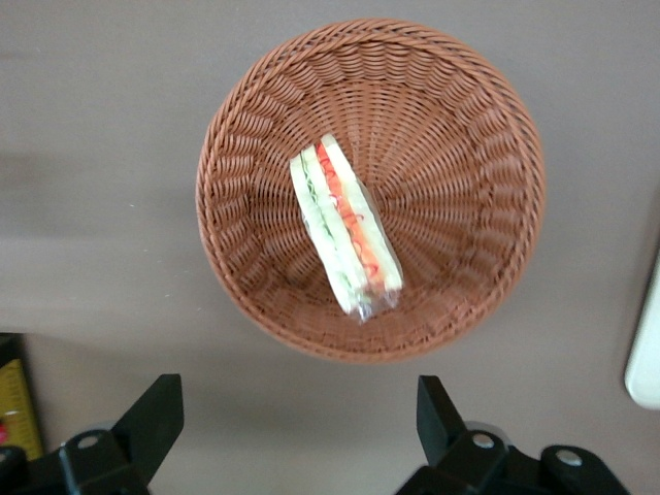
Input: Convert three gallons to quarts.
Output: 12 quarts
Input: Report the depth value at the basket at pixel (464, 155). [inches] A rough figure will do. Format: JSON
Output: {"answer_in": 14}
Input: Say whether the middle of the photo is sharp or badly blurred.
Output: Fairly sharp
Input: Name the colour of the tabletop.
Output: Grey
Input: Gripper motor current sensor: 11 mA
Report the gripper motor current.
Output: 11 mA
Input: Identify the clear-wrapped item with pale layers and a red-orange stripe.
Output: It is a sandwich in clear plastic wrapping.
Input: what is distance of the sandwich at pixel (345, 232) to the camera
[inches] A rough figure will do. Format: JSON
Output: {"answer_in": 12}
